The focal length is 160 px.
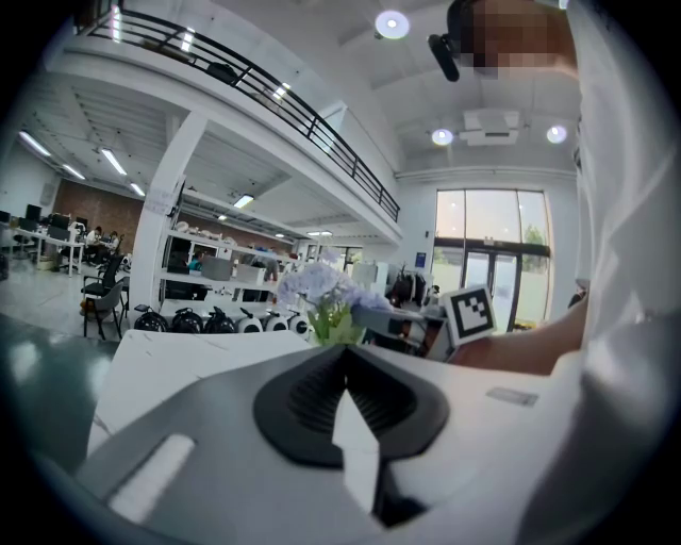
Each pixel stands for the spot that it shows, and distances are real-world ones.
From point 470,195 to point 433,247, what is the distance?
210.3 cm

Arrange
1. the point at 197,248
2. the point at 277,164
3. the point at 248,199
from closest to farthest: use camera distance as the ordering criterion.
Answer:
the point at 277,164
the point at 248,199
the point at 197,248

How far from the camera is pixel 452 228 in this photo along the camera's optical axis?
4.17 meters

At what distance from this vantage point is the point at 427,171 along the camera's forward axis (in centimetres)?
411.9

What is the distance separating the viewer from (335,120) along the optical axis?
2825 mm

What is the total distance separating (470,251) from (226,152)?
19.383ft

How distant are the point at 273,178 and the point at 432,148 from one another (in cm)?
485.4

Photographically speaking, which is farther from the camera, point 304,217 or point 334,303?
point 304,217

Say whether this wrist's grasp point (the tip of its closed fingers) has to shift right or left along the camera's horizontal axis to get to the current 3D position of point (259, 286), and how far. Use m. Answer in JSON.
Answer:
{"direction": "left", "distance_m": 1.041}

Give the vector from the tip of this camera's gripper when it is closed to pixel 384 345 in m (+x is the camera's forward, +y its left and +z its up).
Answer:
(0.115, -0.056, -0.067)

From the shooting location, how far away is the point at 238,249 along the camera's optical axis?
1619 mm

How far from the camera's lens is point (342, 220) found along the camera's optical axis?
153.50 inches

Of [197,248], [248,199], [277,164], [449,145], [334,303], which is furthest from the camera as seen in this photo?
[197,248]

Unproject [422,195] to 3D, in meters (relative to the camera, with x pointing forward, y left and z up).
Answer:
(4.641, -2.601, 2.313)

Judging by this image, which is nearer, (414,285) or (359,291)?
(359,291)

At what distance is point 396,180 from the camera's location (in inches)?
195.37

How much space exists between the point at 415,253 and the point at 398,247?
0.57 meters

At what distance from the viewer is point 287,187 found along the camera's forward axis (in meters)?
2.75

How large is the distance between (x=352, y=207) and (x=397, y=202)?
2.88 metres

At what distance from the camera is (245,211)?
1.63m

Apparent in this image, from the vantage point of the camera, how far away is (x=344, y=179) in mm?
2527

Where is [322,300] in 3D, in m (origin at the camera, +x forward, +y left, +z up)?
(0.216, 0.027, -0.047)

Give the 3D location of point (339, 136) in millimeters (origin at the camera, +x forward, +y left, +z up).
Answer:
(2533, 51, 2442)

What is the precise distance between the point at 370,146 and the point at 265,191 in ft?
9.72

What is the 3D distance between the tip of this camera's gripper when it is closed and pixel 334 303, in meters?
0.11

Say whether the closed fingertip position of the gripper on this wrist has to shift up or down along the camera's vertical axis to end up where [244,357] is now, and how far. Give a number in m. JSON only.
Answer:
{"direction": "down", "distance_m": 0.249}

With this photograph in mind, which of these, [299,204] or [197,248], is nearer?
[299,204]
